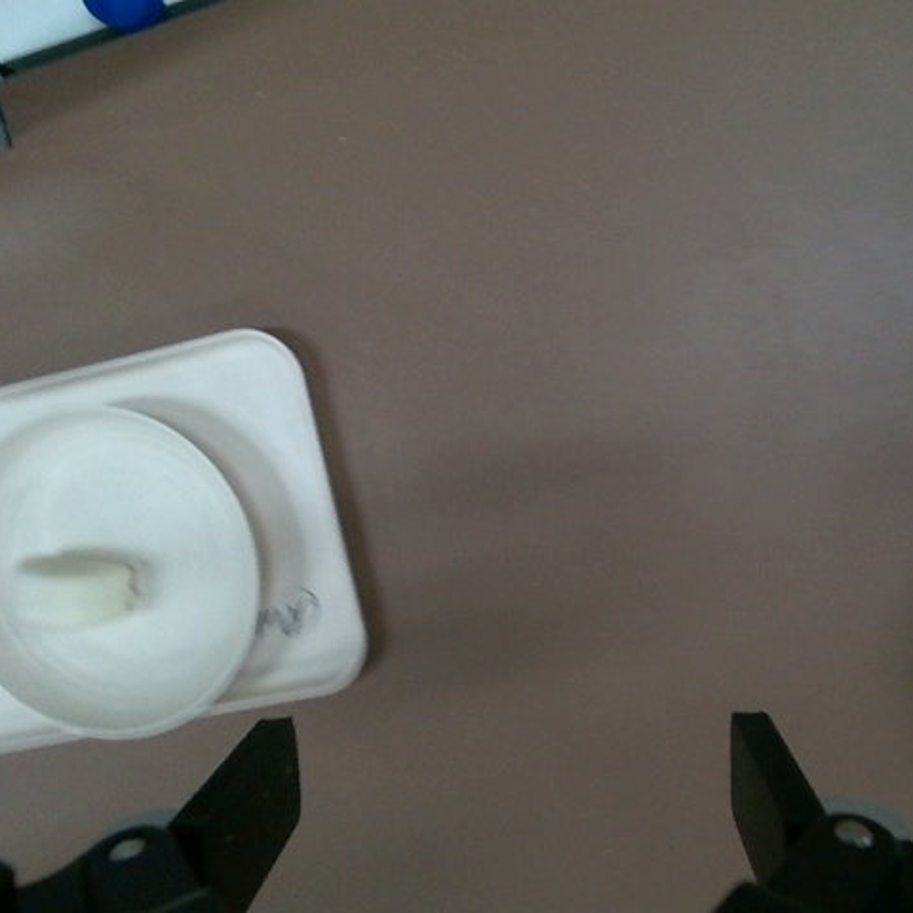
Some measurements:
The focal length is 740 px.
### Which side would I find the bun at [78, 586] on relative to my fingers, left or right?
Left.

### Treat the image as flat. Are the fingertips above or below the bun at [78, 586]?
Below.

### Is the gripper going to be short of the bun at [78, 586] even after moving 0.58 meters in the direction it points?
Nope.

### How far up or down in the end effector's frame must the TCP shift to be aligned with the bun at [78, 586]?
Down by 0.043 meters.

